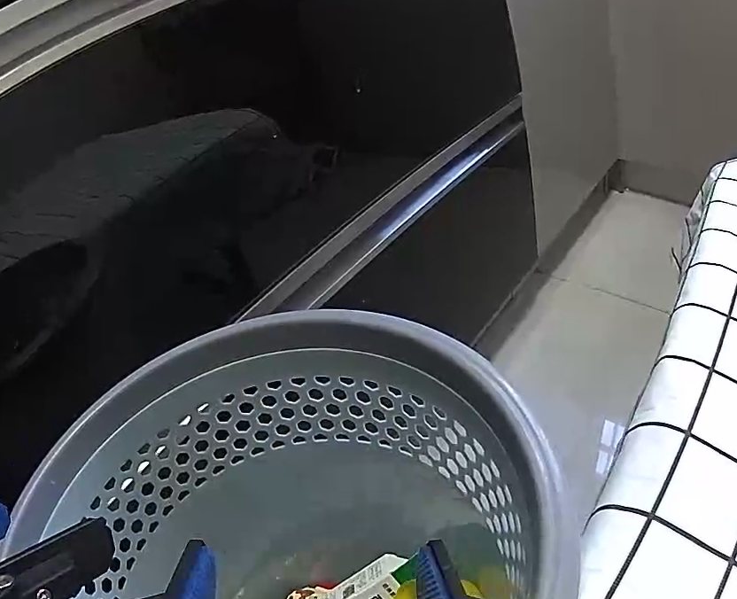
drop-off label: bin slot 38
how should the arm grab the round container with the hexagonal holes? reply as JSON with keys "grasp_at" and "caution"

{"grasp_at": "the rim", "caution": "keep it upright so the items inside don't spill"}

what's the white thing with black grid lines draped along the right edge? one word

Tablecloth

Would you say the grey perforated trash basket @ x=525, y=449 lies more than 10 inches from where the camera is? Yes or no?

No.

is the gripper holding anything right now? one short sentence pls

The jaws look open, and I can't see them clearly gripping anything.

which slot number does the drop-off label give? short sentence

The drop-off label gives bin slot 38.

